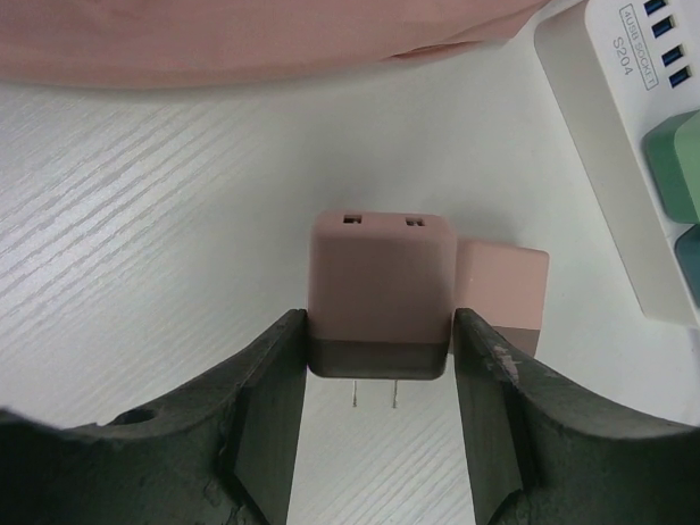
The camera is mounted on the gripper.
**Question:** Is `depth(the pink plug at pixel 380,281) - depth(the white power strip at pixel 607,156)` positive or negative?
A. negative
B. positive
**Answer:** A. negative

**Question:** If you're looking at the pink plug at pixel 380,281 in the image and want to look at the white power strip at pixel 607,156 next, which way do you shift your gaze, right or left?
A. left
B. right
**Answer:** B. right

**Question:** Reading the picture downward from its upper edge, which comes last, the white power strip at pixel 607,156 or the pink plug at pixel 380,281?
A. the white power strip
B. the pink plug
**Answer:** B. the pink plug

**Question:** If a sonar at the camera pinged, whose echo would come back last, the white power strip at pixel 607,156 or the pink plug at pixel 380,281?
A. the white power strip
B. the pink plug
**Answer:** A. the white power strip

